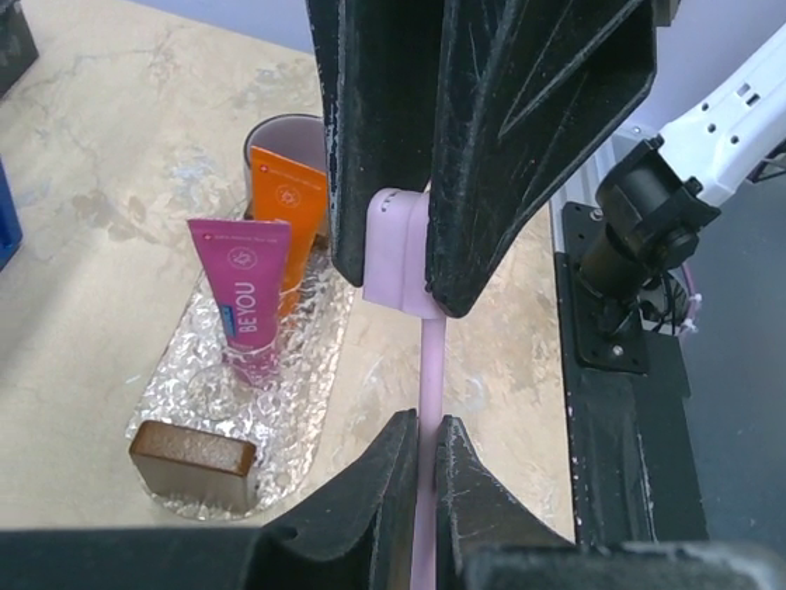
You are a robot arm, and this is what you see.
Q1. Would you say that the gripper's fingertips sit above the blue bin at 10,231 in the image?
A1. No.

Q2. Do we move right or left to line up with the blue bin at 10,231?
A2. Left.

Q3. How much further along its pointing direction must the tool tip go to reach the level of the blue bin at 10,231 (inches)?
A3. 8.7 inches ahead.

